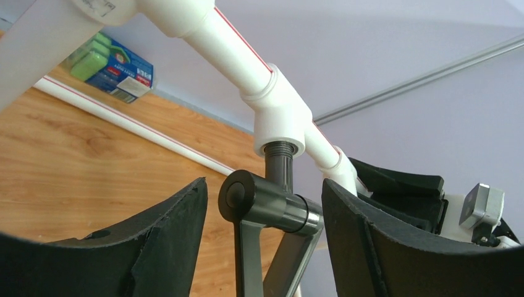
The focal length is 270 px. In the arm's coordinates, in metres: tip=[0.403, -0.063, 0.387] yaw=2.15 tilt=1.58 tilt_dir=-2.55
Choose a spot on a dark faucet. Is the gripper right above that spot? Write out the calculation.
Dark faucet: at (275, 210)
Spot straight below the gripper: (261, 183)
Gap right in the picture ≈ 0.015 m
Gap up in the picture ≈ -0.011 m
Picture right, in the arm's axes = (cos(yaw), sin(yaw)) = (cos(2.15), sin(2.15)) = (-0.547, 0.837)
Picture up, in the arm's axes = (-sin(yaw), cos(yaw)) = (-0.837, -0.547)
Move = gap right × picture right + gap up × picture up = 0.015 × (-0.547, 0.837) + (-0.011) × (-0.837, -0.547) = (0.001, 0.019) m
Target = tip + move = (0.403, -0.063) + (0.001, 0.019) = (0.404, -0.044) m
Length of the move = √(0.001² + 0.019²) = 0.019 m
Lined up (within 0.02 m)? 0.019 < 0.02, so yes
